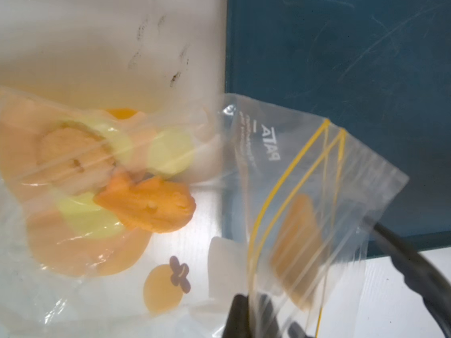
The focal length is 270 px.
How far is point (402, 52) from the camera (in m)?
0.19
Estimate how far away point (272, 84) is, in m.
0.18
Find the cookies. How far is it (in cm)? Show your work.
Position in the image: (143, 204)
Endpoints: (140, 229), (148, 178)
Size in pixels = √((148 − 140)² + (229 − 178)²) = 52 px
Physical size ≈ 3.0 cm
Distance from the camera = focal length × physical size / size in pixels = 270 × 3.0 / 52 = 15.6 cm
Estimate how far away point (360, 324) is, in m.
0.29
